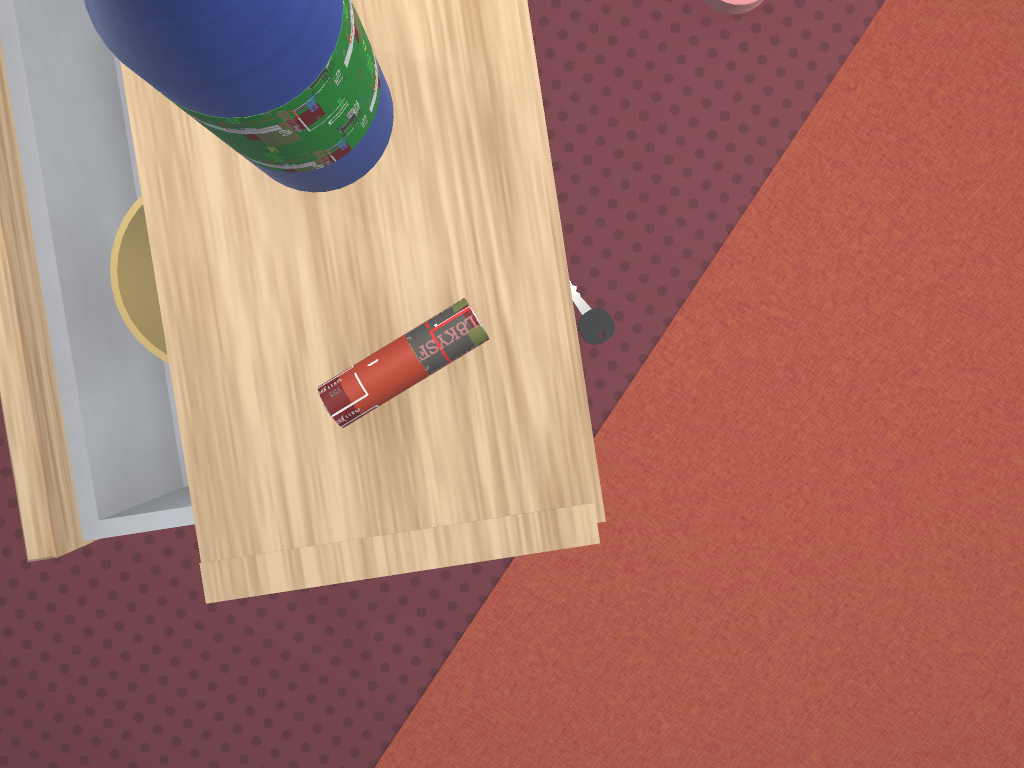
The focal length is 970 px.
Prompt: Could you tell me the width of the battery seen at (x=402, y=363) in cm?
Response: 1.8 centimeters

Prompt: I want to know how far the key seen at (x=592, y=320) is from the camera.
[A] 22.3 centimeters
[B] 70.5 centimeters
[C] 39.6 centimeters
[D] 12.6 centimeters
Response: B

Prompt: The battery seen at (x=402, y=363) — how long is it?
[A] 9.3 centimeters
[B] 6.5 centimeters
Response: B

